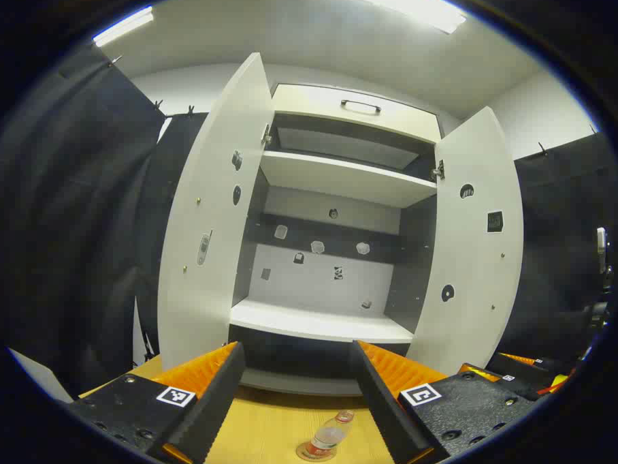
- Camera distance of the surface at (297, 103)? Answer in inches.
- About 20.3 in.
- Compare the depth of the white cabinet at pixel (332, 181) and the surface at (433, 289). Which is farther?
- The white cabinet at pixel (332, 181).
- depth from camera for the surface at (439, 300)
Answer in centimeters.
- About 39.7 cm.
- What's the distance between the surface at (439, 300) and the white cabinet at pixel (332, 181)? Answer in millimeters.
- About 473 mm.
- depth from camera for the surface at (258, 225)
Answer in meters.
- About 0.731 m.
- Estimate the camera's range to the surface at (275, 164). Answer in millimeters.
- About 571 mm.
